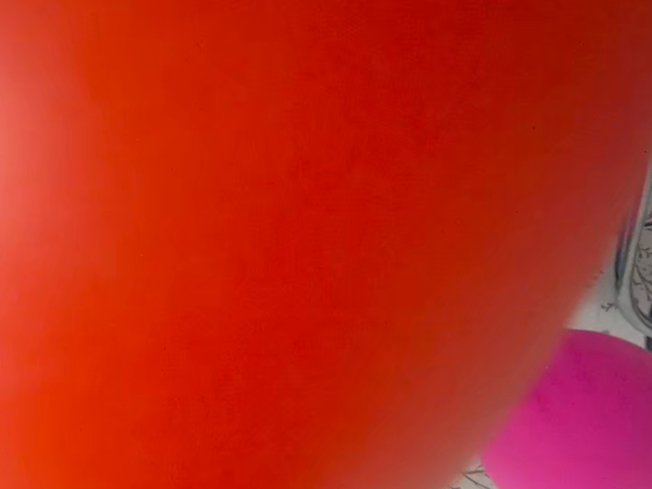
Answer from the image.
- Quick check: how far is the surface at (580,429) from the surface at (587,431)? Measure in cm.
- ~0.2cm
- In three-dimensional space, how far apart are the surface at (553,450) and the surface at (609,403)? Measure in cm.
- ~2.4cm
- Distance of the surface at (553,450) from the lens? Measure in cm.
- ~23.7cm
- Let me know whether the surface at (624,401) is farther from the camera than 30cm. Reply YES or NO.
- NO
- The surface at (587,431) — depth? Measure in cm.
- ~23.4cm
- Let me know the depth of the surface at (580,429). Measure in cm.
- ~23.4cm
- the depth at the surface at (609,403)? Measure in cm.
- ~23.8cm
